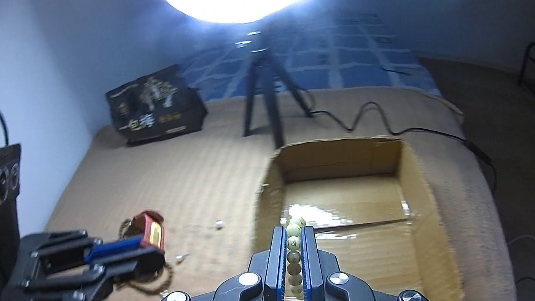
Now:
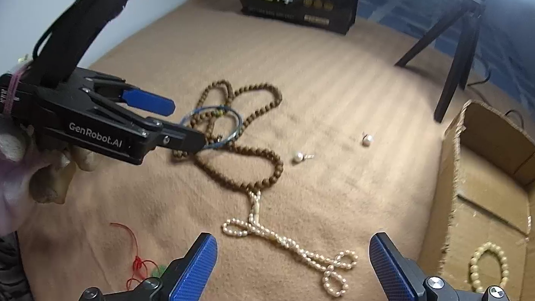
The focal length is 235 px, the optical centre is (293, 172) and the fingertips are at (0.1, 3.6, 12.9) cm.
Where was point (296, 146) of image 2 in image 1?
[178, 250]
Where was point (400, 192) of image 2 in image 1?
[249, 253]
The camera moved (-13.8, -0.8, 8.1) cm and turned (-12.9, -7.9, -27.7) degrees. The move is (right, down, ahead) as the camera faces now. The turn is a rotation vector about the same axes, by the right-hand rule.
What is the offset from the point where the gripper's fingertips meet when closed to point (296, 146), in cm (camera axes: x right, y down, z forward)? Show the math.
In image 1: (178, 250)
Lens distortion: too large to triangulate
Depth ~ 22.9 cm
Right of the camera = (x - centre x) * depth / focal length = (296 - 293) * 22.9 / 235 = 0.3 cm
Down from the camera = (y - centre y) * depth / focal length = (146 - 172) * 22.9 / 235 = -2.5 cm
From the fingertips = (right, down, depth) - fingertips = (0.3, -2.5, 22.9) - (0.1, 3.6, 12.9) = (0.2, -6.1, 10.0) cm
Would closing now pinch that exact spot? no
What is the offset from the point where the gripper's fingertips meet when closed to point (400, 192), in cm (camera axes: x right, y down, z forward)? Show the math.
In image 1: (249, 253)
Lens distortion: too large to triangulate
Depth ~ 20.2 cm
Right of the camera ~ 10.0 cm
Down from the camera ~ 1.8 cm
From the fingertips = (right, down, depth) - fingertips = (10.0, 1.8, 20.2) - (0.1, 3.6, 12.9) = (9.9, -1.8, 7.3) cm
Would closing now pinch that exact spot? no
